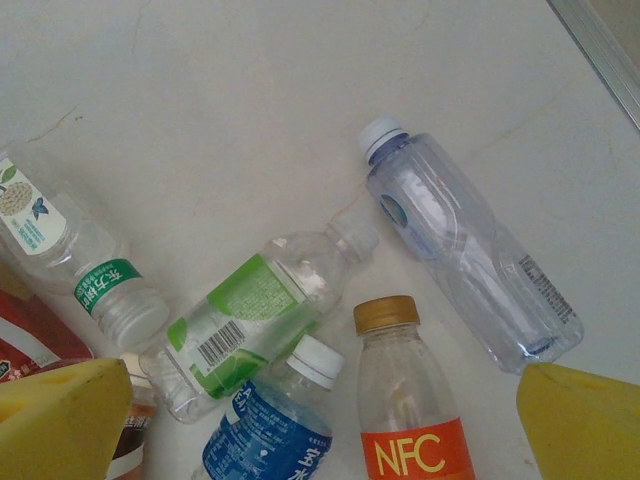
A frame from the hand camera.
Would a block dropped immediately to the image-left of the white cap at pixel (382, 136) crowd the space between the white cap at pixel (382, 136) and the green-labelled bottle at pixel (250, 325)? yes
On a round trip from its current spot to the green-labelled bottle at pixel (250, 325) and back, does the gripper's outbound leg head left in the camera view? yes
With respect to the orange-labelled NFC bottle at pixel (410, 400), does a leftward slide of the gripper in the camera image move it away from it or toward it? away from it
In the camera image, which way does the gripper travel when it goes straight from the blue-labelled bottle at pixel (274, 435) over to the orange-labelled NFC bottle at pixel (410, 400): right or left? right
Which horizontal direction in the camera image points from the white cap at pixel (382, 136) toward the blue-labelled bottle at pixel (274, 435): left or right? left
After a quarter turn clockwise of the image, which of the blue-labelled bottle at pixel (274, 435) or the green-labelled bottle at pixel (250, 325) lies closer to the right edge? the green-labelled bottle
